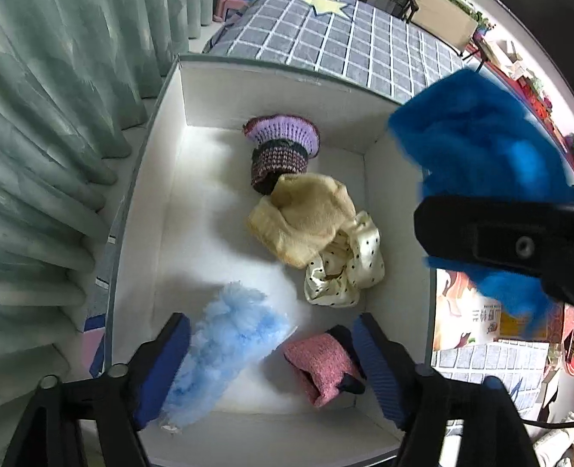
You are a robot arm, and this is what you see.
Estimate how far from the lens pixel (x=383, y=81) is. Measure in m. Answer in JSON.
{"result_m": 0.335}
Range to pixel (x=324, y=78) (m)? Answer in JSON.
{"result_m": 0.185}
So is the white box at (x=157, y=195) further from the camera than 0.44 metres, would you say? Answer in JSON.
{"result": false}
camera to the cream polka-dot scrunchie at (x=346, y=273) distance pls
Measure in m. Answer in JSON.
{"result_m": 0.209}
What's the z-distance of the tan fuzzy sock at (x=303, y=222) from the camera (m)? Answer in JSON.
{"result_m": 0.190}
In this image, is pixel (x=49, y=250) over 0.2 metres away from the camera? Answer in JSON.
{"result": true}
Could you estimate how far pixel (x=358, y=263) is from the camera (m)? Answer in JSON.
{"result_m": 0.196}
